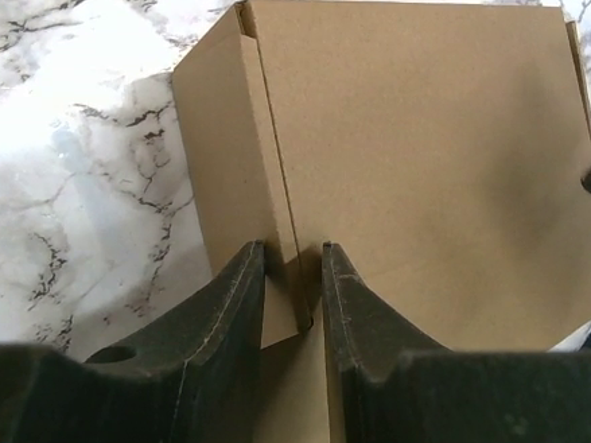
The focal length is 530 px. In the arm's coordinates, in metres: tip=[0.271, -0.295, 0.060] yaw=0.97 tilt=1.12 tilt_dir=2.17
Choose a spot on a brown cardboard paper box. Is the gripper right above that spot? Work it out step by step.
Brown cardboard paper box: at (413, 135)
Going straight down, the gripper lands at: (292, 256)
Error right in the picture ≈ 0.042 m
Error up in the picture ≈ 0.039 m
Picture right, in the arm's axes = (cos(yaw), sin(yaw)) = (cos(0.97), sin(0.97)) = (0.565, 0.825)
Picture up, in the arm's axes = (-sin(yaw), cos(yaw)) = (-0.825, 0.565)
Move = error right · picture right + error up · picture up = 0.042 · (0.565, 0.825) + 0.039 · (-0.825, 0.565) = (-0.008, 0.057) m
Goal = tip + move = (0.271, -0.295) + (-0.008, 0.057) = (0.263, -0.238) m
Distance to move = √((-0.008)² + 0.057²) = 0.058 m
Lined up (within 0.02 m)? 0.058 ≥ 0.02, so no
